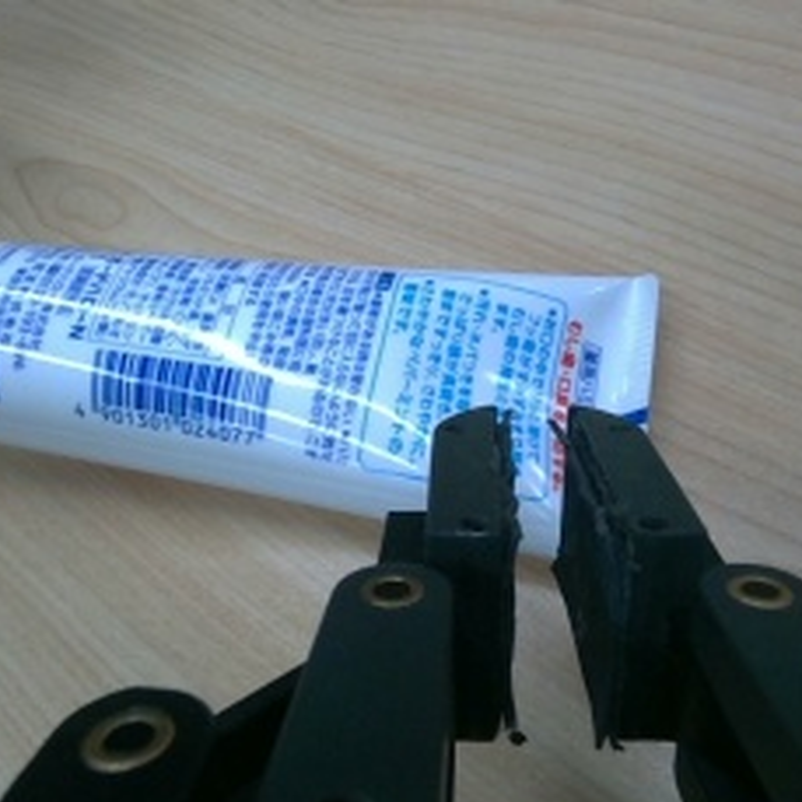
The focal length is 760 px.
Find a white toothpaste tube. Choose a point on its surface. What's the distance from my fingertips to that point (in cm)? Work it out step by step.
Where the fingertips would meet: pixel (528, 464), depth ≈ 11.2 cm
White toothpaste tube: pixel (250, 376), depth ≈ 13.0 cm
Ahead = object depth - fingertip depth = 13.0 - 11.2 = 1.8 cm
Right of the fingertips ≈ -4.6 cm
Down from the fingertips ≈ -1.4 cm
Distance = sqrt(ahead^2 + right^2 + down^2) = sqrt(1.8^2 + (-4.6)^2 + (-1.4)^2) = 5.1 cm
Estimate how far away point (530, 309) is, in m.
0.142
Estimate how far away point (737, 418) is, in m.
0.143
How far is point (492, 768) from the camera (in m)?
0.121
